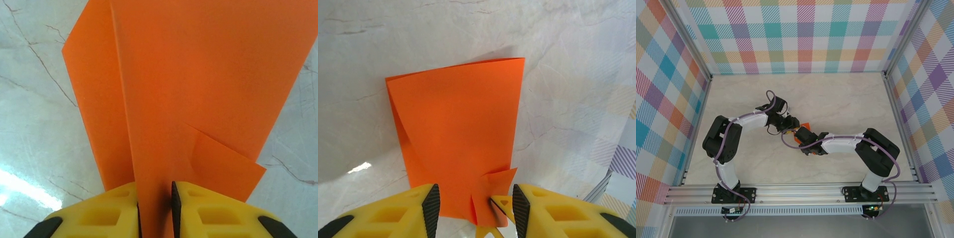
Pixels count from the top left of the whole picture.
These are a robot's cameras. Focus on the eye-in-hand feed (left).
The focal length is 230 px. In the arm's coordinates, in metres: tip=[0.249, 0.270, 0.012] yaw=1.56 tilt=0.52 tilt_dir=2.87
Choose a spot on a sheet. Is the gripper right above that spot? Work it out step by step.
Sheet: at (204, 55)
Where the gripper would land: (159, 192)
Offset right in the image ≈ 0.020 m
Offset up in the image ≈ 0.057 m
Image right, in the arm's axes = (cos(yaw), sin(yaw)) = (cos(1.56), sin(1.56)) = (0.011, 1.000)
Image up, in the arm's axes = (-sin(yaw), cos(yaw)) = (-1.000, 0.011)
Move = offset right · image right + offset up · image up = 0.020 · (0.011, 1.000) + 0.057 · (-1.000, 0.011) = (-0.057, 0.021) m
Target = tip + move = (0.249, 0.270) + (-0.057, 0.021) = (0.192, 0.291) m
Length of the move = √((-0.057)² + 0.021²) = 0.061 m
Lined up (within 0.02 m)? 0.061 ≥ 0.02, so no
